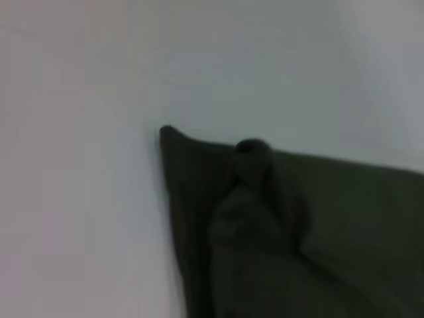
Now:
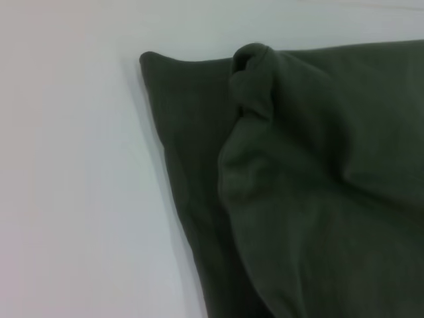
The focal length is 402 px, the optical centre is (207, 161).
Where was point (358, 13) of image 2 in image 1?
[314, 137]
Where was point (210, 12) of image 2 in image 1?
[212, 109]
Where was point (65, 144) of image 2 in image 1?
[93, 179]
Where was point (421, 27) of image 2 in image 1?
[358, 158]
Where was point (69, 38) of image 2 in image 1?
[108, 100]
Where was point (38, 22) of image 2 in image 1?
[86, 83]
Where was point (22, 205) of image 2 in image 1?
[54, 217]
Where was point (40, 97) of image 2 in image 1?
[79, 138]
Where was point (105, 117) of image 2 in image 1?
[126, 165]
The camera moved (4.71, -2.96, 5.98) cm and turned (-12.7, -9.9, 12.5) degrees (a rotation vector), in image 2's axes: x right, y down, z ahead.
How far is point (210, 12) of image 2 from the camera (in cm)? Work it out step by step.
Match in image 1: (212, 109)
Lens distortion: small
With the camera's turn undone = (212, 109) rotated by (12.7, 9.9, -12.5) degrees = (262, 5)
Shift in x = 262 − 210 = 52 px
Pixels from centre = 262 − 207 = 55 px
Depth = (focal length × move right − pixels from centre × move ahead) / shift = (402 × 4.71 − 55 × 5.98) / 52 = (1893.42 − 328.9) / 52 = 1564.52 / 52 = 30.1 cm
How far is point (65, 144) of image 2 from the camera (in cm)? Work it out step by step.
Match in image 1: (93, 179)
Lens distortion: small
With the camera's turn undone = (93, 179) rotated by (12.7, 9.9, -12.5) degrees = (161, 107)
Shift in x = 161 − 65 = 96 px
Pixels from centre = 161 − 207 = -46 px
Depth = (focal length × move right − pixels from centre × move ahead) / shift = (402 × 4.71 − (-46) × 5.98) / 96 = (1893.42 − (-275.08)) / 96 = 2168.5 / 96 = 22.6 cm
